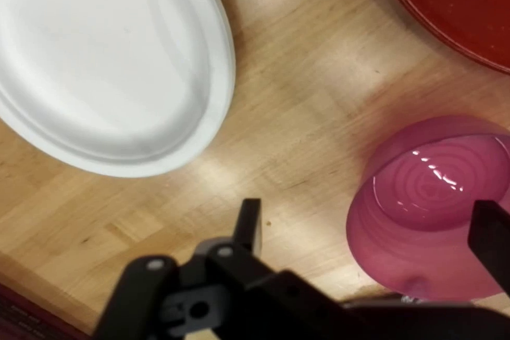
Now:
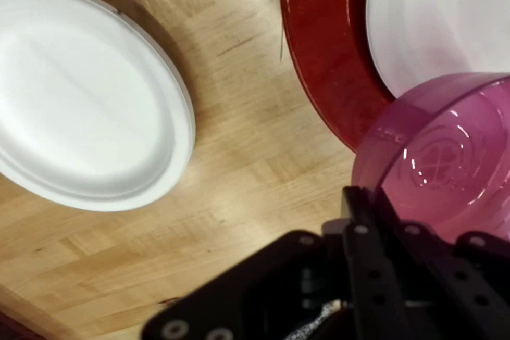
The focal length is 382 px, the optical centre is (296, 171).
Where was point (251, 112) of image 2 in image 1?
[301, 23]
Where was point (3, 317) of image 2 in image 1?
[61, 323]
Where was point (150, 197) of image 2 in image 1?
[191, 151]
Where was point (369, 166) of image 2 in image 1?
moved
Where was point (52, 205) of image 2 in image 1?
[91, 183]
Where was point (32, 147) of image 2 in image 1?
[57, 107]
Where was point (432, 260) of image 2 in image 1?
on the gripper
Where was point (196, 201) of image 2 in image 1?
[246, 158]
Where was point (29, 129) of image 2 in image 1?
[52, 84]
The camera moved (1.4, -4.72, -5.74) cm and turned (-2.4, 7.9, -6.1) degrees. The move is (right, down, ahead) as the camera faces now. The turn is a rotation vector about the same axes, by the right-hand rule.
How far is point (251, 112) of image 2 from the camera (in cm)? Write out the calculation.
Match in image 1: (301, 23)
Lens distortion: small
Corrected for the turn = (301, 23) rotated by (2.4, -7.9, 6.1) degrees = (265, 2)
Shift in y = 2 − 112 = -110 px
Pixels from centre = 2 − 171 = -169 px
Depth = (focal length × move down − pixels from centre × move ahead) / shift = (382 × (-4.72) − (-169) × (-5.74)) / (-110) = (-1803.04 − 970.06) / (-110) = -2773.1 / (-110) = 25.2 cm
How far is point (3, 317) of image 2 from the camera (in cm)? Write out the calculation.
Match in image 1: (61, 323)
Lens distortion: small
Corrected for the turn = (61, 323) rotated by (2.4, -7.9, 6.1) degrees = (-30, 289)
Shift in x = -30 − 3 = -33 px
Pixels from centre = -30 − 296 = -326 px
Depth = (focal length × move right − pixels from centre × move ahead) / shift = (382 × 1.4 − (-326) × (-5.74)) / (-33) = (534.8 − 1871.24) / (-33) = -1336.44 / (-33) = 40.5 cm
